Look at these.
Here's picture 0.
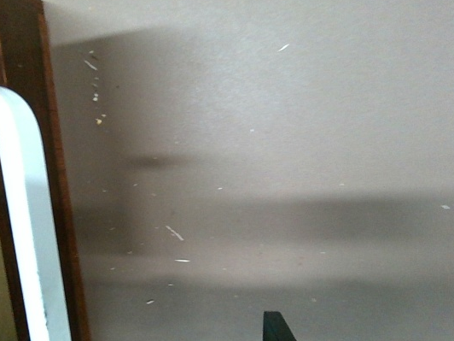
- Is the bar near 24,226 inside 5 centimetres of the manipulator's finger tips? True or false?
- False.
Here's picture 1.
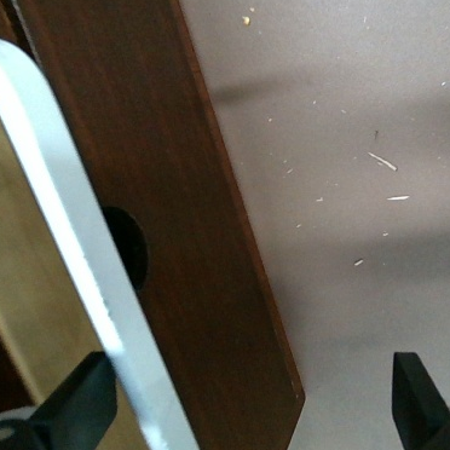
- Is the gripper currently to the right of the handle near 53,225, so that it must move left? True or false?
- True.
